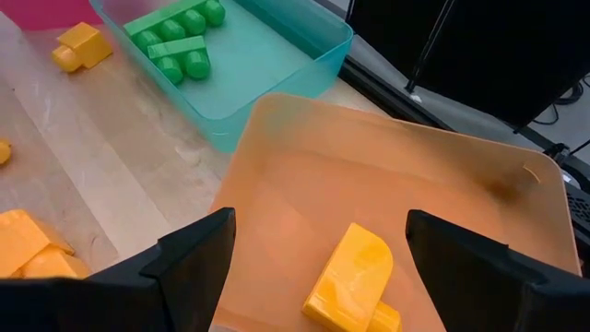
Operator: Is the yellow block at (355, 276) within 5 centimeters of the gripper's line of approach?
Robot: No.
Operator: How far is the yellow block at (355, 276) from me, looking through this camera (centimetres)? Digits only.
Robot: 18.7
